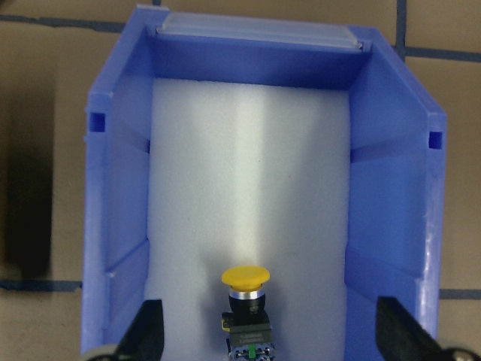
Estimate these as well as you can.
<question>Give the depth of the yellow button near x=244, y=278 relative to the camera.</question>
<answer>27.4 centimeters</answer>
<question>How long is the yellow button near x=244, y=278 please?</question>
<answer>3.8 centimeters</answer>
